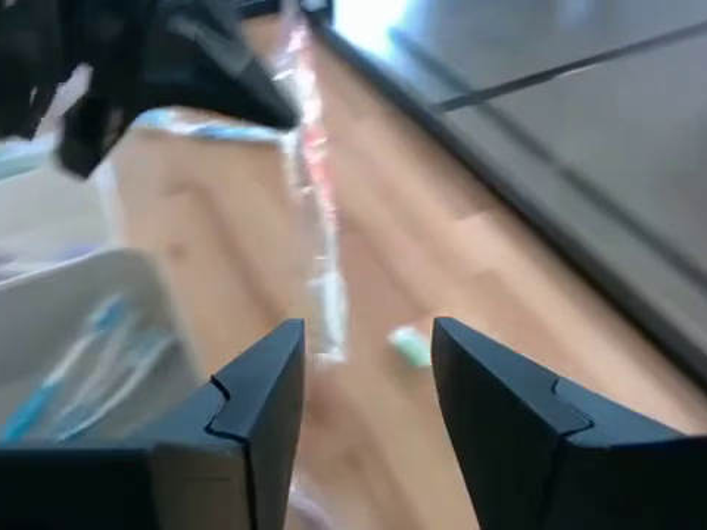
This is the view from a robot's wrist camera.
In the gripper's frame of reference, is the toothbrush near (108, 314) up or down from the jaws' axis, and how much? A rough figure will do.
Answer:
8 centimeters down
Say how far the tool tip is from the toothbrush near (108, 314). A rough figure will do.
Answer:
24 centimeters
